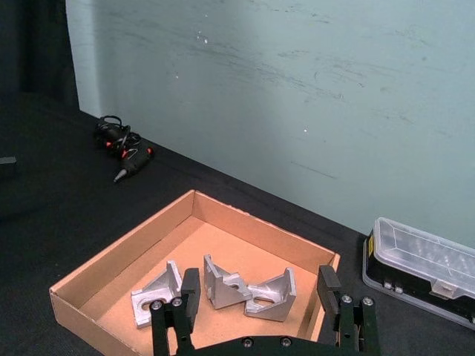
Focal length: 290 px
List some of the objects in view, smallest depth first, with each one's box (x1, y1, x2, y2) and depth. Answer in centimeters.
- brown cardboard box: [50, 191, 339, 355]; 26.4 cm
- silver metal bracket: [203, 254, 252, 309]; 26.8 cm
- silver metal bracket: [131, 260, 182, 329]; 28.4 cm
- silver metal bracket: [245, 268, 296, 321]; 29.8 cm

